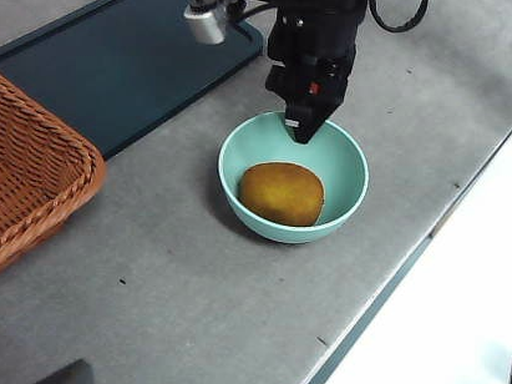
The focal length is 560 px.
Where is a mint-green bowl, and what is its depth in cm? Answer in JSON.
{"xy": [333, 155], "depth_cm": 50.3}
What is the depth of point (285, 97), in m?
0.46
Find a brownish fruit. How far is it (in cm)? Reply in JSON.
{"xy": [283, 192], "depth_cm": 45.7}
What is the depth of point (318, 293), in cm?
45.6
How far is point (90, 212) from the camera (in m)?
0.46
